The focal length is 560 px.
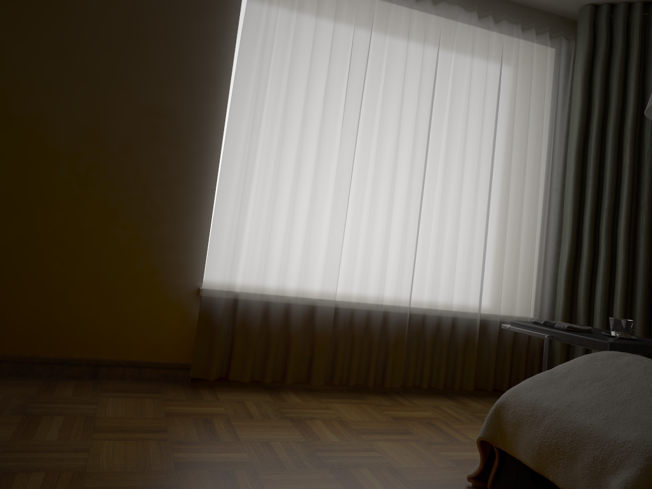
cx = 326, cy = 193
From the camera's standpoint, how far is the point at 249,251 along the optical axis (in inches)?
114

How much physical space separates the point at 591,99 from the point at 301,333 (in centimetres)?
233

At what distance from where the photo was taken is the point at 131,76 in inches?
112

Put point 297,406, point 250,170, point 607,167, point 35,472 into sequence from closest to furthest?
point 35,472, point 297,406, point 250,170, point 607,167

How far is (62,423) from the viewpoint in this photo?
6.82ft

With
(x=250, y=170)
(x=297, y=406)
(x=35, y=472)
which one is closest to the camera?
(x=35, y=472)

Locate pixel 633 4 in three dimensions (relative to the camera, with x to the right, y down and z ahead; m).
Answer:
(1.90, -1.17, 3.46)

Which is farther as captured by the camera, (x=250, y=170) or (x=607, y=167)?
(x=607, y=167)

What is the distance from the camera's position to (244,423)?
2325 millimetres

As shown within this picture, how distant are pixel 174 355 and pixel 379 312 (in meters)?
1.09

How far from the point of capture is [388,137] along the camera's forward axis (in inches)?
126

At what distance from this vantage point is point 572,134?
3530mm

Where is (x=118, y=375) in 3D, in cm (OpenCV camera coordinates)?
(-101, 89, 274)

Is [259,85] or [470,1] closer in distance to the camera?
[259,85]

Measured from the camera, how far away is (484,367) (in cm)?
334

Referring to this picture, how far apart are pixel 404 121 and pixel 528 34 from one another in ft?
3.54

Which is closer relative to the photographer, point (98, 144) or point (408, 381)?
point (98, 144)

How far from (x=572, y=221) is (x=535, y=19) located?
1337 mm

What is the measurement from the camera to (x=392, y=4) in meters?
3.24

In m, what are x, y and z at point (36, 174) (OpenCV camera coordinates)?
(-1.37, -0.09, 2.67)

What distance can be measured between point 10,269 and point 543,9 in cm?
346

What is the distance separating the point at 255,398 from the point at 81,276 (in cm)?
103

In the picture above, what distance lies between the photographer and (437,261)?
127 inches
